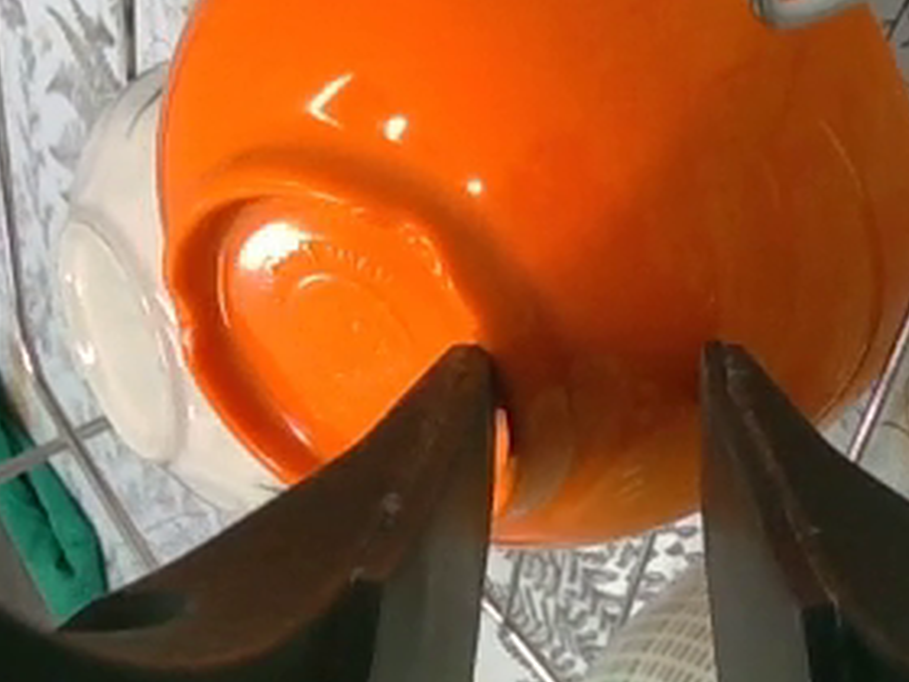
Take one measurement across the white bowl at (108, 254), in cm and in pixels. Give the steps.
Physical size ≈ 7.7 cm
Edges: (92, 124), (193, 487)
Size in the image = √((193 - 92)² + (487 - 124)²) = 377 px
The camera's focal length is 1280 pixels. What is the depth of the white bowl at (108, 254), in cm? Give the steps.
Distance = focal length × physical size / size in the image = 1280 × 7.7 / 377 = 26.1 cm
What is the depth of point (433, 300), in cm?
13.6
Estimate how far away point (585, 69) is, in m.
0.132
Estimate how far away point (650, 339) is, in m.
0.136
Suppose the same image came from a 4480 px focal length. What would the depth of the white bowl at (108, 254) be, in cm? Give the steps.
Distance = focal length × physical size / size in the image = 4480 × 7.7 / 377 = 91.5 cm
